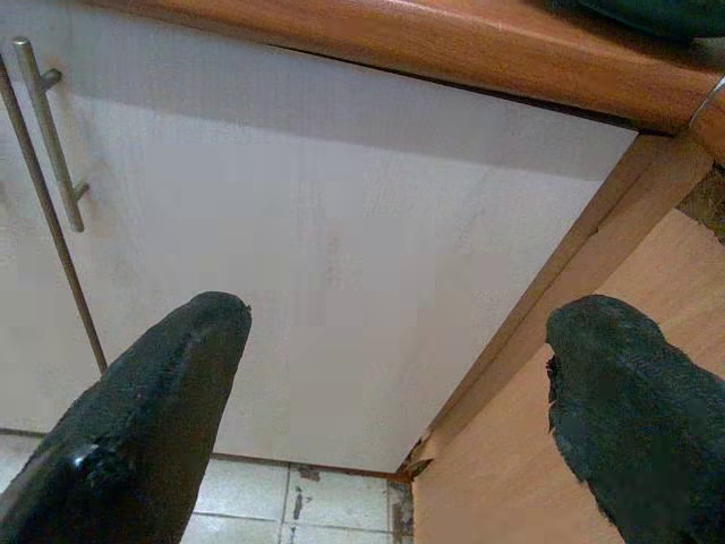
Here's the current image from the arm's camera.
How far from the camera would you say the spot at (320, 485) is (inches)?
31.3

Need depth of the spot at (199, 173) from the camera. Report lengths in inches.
13.3

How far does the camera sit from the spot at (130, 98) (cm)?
29.6

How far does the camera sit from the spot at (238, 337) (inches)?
3.8

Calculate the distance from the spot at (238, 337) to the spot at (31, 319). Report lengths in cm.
48.7

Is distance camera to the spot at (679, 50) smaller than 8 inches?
no

